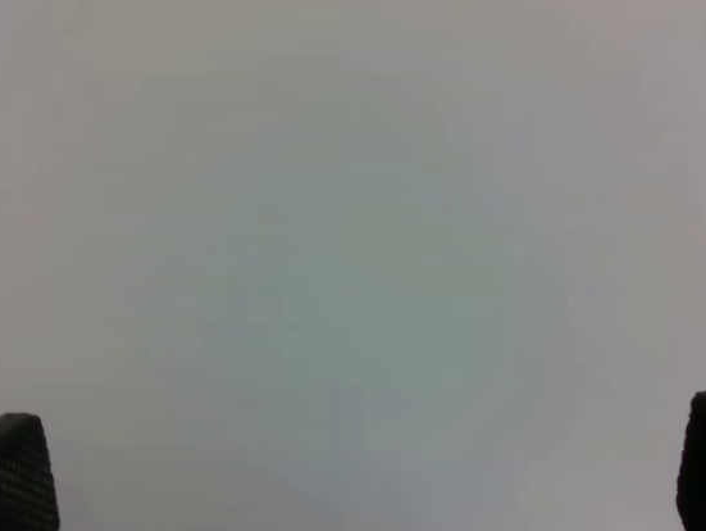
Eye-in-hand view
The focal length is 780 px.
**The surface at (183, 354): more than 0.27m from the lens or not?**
Yes

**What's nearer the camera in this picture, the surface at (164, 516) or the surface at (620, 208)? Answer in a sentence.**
Of the surface at (620, 208) and the surface at (164, 516), the one nearer the lens is the surface at (164, 516).

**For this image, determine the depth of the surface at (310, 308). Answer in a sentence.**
From the lens, the surface at (310, 308) is about 0.414m away.

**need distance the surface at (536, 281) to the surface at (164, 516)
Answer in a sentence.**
Measured in 3D, the distance from the surface at (536, 281) to the surface at (164, 516) is 0.230m.

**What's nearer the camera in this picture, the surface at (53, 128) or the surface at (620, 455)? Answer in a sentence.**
The nearer to the camera, of the surface at (53, 128) and the surface at (620, 455), is the surface at (620, 455).

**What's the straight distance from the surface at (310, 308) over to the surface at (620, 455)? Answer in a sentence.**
Measured point to point, the surface at (310, 308) and the surface at (620, 455) are 0.171m apart.

